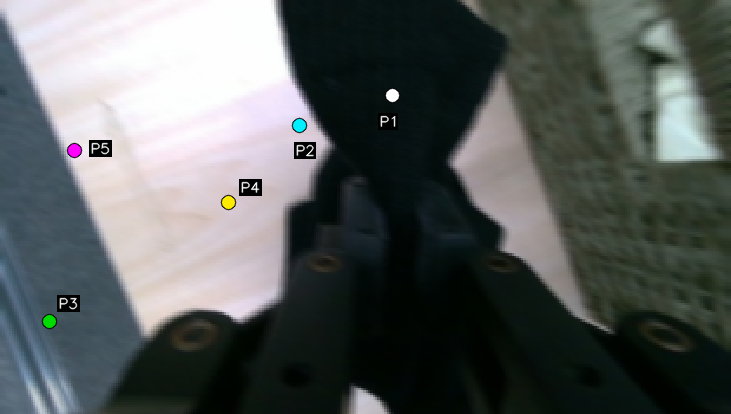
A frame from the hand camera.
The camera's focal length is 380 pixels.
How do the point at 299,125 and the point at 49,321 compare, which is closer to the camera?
the point at 299,125
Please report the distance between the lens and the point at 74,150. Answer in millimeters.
206 mm
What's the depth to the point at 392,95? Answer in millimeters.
89 mm
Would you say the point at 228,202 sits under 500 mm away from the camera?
yes
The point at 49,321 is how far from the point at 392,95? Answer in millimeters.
1131 mm
